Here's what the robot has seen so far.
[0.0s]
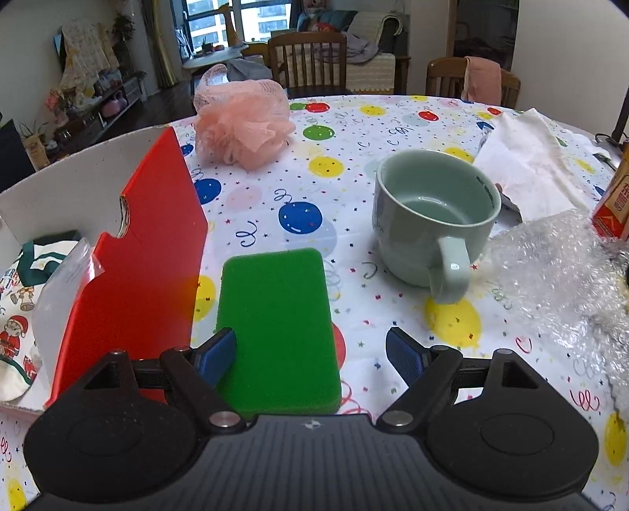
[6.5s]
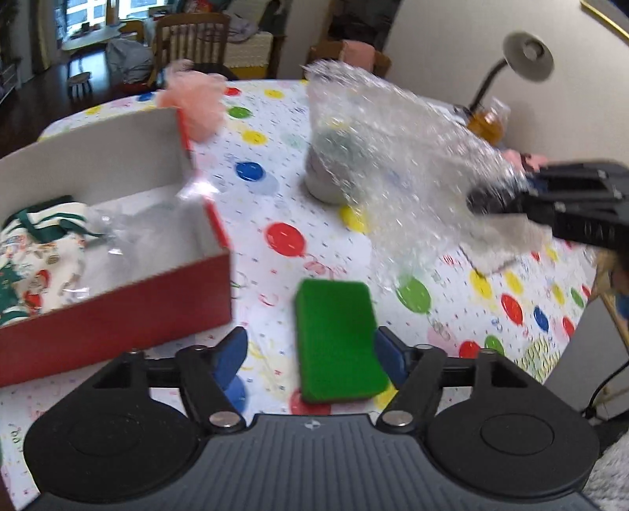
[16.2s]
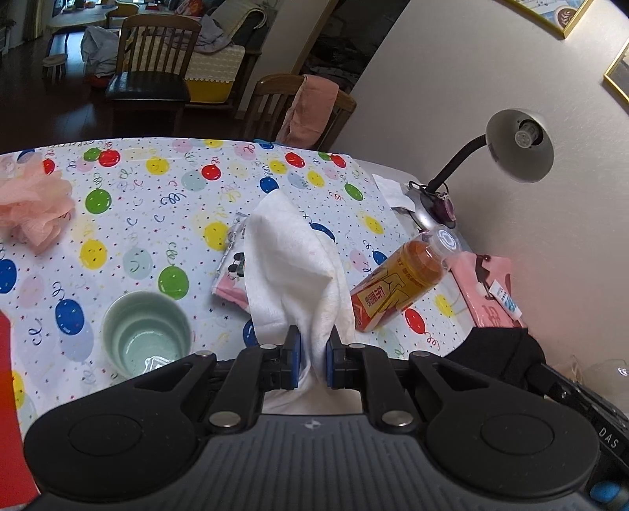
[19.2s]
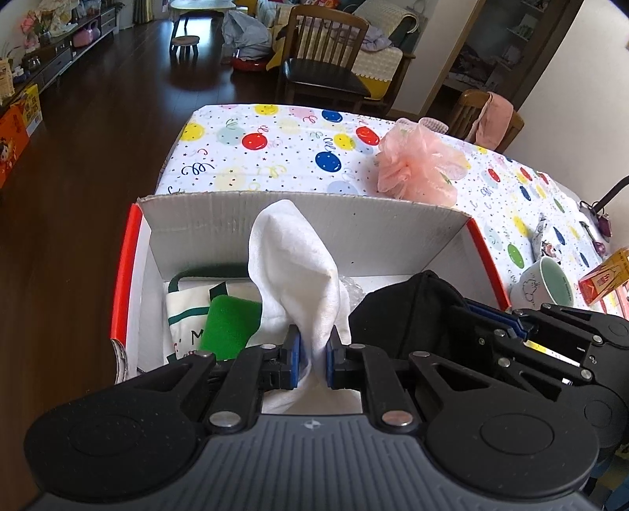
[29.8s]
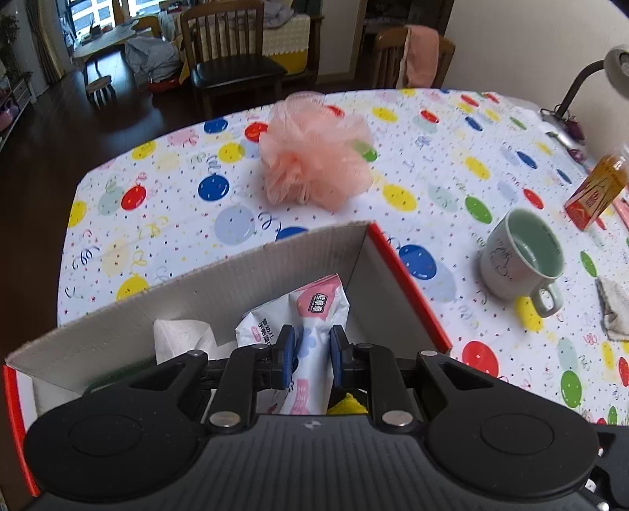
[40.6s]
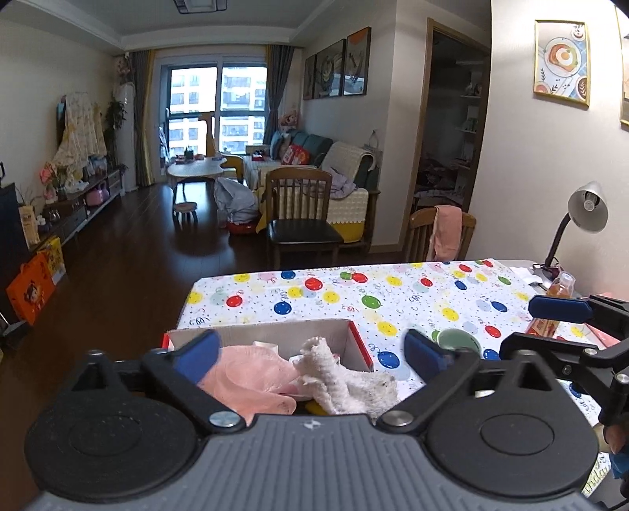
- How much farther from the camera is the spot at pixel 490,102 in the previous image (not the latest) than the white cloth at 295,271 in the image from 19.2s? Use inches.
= 16.1
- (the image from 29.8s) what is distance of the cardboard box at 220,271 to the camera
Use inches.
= 6.2
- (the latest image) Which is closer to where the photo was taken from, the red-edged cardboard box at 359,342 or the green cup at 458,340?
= red-edged cardboard box
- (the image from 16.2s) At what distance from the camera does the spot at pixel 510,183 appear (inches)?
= 25.4
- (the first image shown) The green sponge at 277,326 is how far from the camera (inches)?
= 6.2
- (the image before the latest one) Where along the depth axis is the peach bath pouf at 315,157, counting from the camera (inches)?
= 10.1
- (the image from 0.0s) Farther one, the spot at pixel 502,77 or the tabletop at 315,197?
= spot at pixel 502,77
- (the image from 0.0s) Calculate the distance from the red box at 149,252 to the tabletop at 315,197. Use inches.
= 6.7
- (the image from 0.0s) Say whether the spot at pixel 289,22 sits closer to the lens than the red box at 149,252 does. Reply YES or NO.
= NO
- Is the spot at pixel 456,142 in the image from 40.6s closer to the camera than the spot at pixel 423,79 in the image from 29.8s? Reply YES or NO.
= NO
